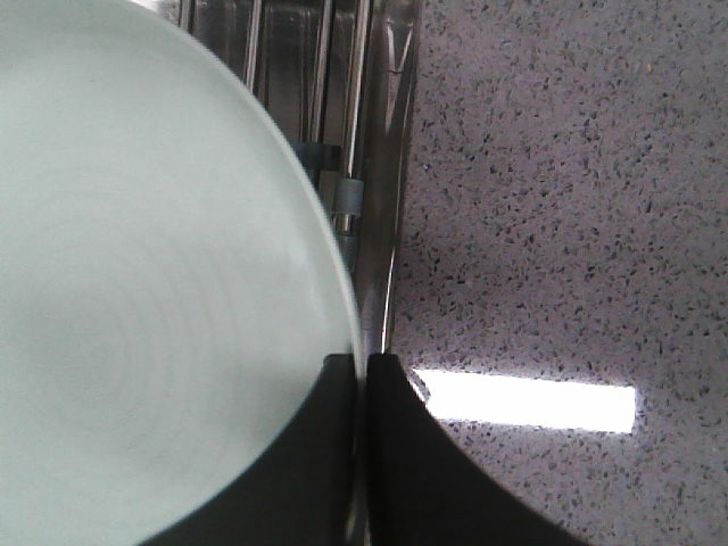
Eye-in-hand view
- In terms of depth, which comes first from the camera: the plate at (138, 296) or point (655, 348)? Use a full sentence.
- Comparing the plate at (138, 296) with point (655, 348), the nearer to the camera is the plate at (138, 296).
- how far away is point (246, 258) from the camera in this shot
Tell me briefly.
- Point (246, 258) lies at roughly 0.138 metres from the camera.
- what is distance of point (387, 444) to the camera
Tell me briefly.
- The camera sees point (387, 444) at a depth of 0.082 metres.
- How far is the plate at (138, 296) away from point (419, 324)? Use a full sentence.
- The Euclidean distance from the plate at (138, 296) to point (419, 324) measures 0.107 metres.
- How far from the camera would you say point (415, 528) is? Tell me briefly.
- Along the camera's viewing axis, point (415, 528) is 0.060 metres out.
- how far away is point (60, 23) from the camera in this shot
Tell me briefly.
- The depth of point (60, 23) is 0.139 metres.
